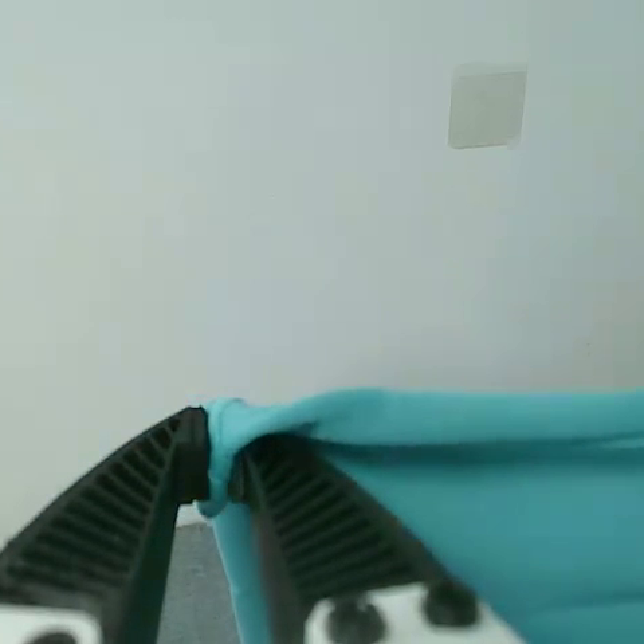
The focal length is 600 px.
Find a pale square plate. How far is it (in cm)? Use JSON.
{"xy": [487, 103], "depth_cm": 48.0}
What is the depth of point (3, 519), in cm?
61.8
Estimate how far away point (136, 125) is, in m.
0.468
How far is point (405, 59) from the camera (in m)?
0.466
